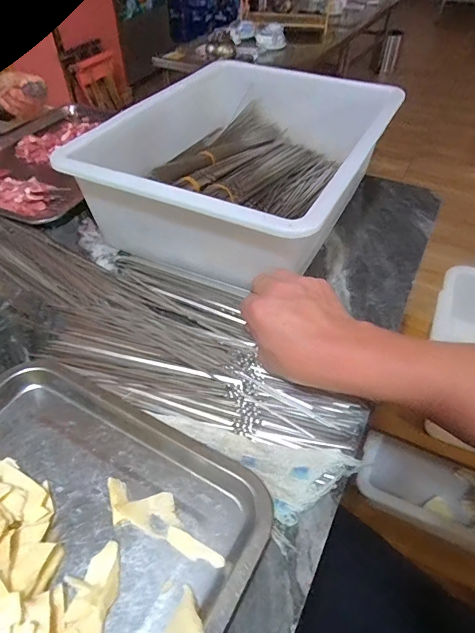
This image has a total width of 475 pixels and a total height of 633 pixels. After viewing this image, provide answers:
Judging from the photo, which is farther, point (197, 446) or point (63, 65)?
point (63, 65)

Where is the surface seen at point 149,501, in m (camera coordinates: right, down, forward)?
(-0.071, 0.150, 0.341)

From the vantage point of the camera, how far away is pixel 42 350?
447 millimetres

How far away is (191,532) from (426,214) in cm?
54.8

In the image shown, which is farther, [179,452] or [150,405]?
[150,405]

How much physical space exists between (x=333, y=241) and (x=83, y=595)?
481 millimetres

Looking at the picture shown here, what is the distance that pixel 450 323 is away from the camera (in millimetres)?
674

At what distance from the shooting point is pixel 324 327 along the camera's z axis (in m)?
0.35

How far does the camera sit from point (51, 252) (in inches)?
21.43

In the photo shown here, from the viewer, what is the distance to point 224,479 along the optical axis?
34.8 cm

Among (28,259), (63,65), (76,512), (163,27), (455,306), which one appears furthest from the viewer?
(163,27)

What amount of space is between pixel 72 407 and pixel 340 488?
253mm

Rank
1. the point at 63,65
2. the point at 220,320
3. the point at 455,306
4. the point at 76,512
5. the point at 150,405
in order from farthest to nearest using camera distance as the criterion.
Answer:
the point at 63,65 > the point at 455,306 > the point at 220,320 > the point at 150,405 > the point at 76,512

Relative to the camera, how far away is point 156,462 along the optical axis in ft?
1.20

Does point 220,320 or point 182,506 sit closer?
point 182,506

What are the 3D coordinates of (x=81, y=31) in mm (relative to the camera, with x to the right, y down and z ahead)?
(-700, -1276, 1888)

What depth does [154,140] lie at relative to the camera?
25.86 inches

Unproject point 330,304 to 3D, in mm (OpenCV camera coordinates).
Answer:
(82, -10, 375)

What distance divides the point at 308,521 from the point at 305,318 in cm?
16.4

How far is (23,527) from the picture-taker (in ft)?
1.04

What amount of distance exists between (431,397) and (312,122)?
0.55 metres

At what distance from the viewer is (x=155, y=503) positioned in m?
0.34

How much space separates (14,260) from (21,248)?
0.02m
